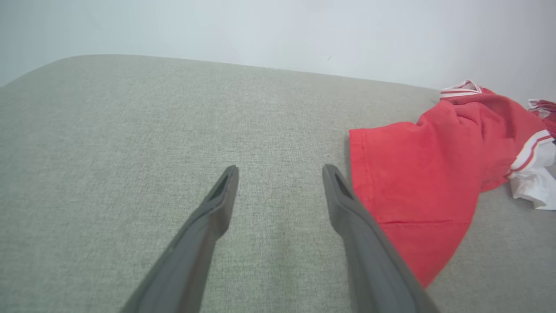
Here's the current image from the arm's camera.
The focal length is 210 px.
<question>For this image, determine the depth of point (240, 279). [mm] Format: JSON</question>
<answer>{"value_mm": 139}</answer>
<question>Please estimate how far point (503, 114) lies from point (463, 168). [mm] Format: JSON</question>
<answer>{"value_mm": 154}</answer>
<question>What depth does the camera see point (450, 248) at, in mm? Format: JSON</question>
<answer>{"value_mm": 148}</answer>
<question>Tell me which of point (503, 114) and point (507, 63) sits nearer to the lens. Format: JSON</question>
<answer>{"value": "point (503, 114)"}</answer>
